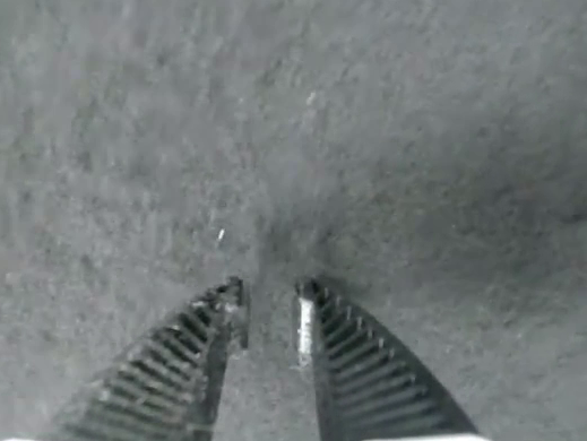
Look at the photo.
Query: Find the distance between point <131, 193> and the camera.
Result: Depth: 11.6 centimeters.
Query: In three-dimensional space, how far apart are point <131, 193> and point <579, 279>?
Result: The distance is about 10.6 centimeters.
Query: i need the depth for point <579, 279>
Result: It's about 12.2 centimeters away.
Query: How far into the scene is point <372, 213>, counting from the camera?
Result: Estimated at 11.6 centimeters.
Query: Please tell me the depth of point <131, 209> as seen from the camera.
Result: Looks like 11.8 centimeters.
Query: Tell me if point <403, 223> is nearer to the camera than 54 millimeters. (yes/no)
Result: No
